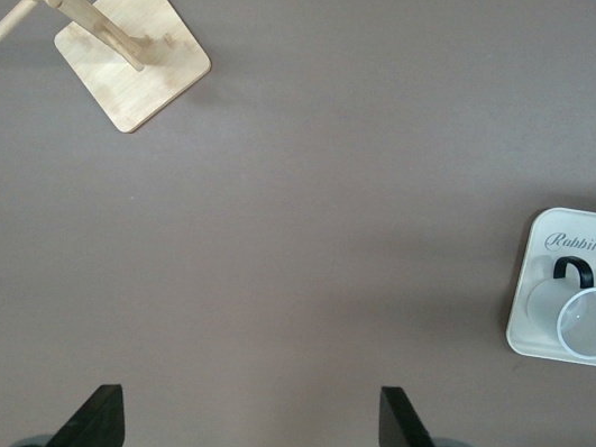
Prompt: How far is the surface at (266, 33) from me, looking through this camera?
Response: That's 0.605 meters.

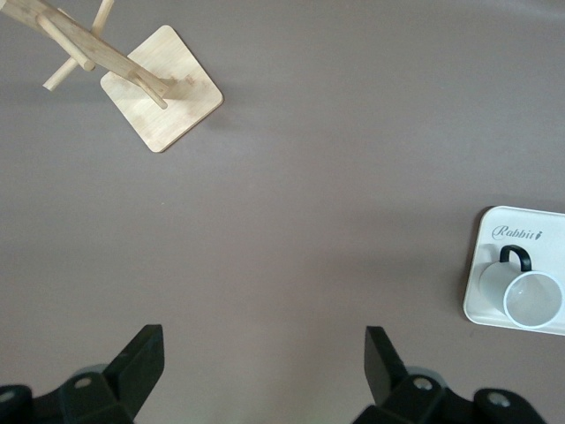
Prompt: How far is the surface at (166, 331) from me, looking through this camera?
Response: That's 0.657 meters.

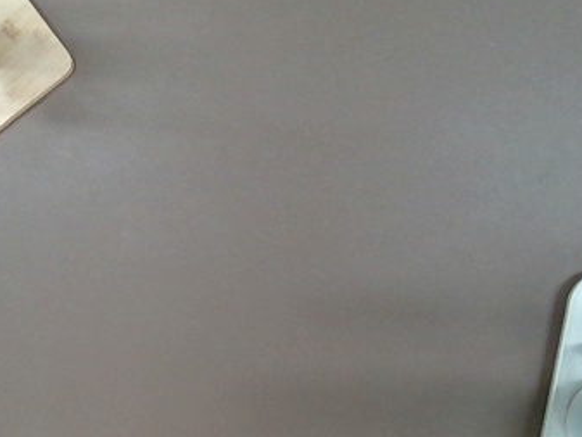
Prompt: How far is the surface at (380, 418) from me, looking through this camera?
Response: That's 0.643 meters.

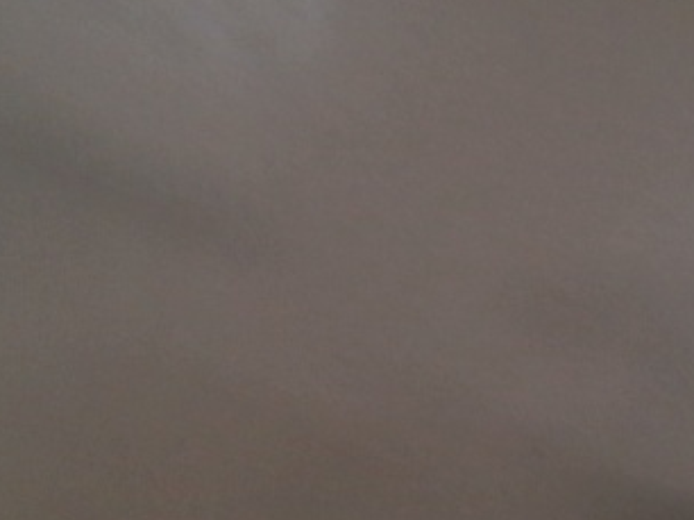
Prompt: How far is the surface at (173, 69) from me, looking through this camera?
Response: That's 0.433 meters.

